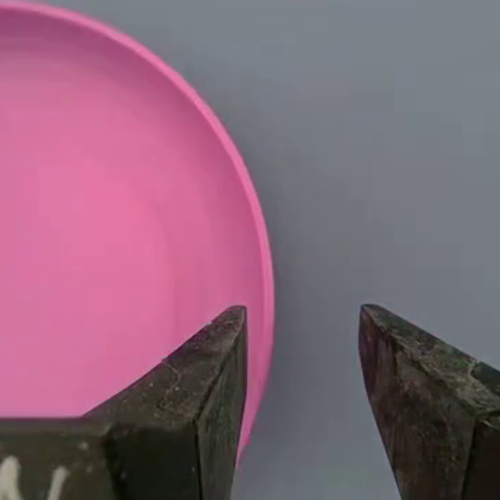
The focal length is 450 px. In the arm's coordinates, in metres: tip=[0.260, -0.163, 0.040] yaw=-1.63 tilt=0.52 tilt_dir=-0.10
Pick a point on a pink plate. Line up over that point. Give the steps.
Pink plate: at (43, 235)
Spot straight below the gripper: (291, 333)
Offset right in the picture ≈ -0.090 m
Offset up in the picture ≈ 0.036 m
Picture right, in the arm's axes = (cos(yaw), sin(yaw)) = (cos(-1.63), sin(-1.63)) = (-0.059, -0.998)
Picture up, in the arm's axes = (-sin(yaw), cos(yaw)) = (0.998, -0.059)
Move = offset right * picture right + offset up * picture up = -0.090 * (-0.059, -0.998) + 0.036 * (0.998, -0.059) = (0.041, 0.088) m
New position = tip + move = (0.260, -0.163) + (0.041, 0.088) = (0.301, -0.075) m
Length of the move = sqrt(0.041^2 + 0.088^2) = 0.097 m
Lined up before the move (within 0.02 m)? 0.097 >= 0.02, so no
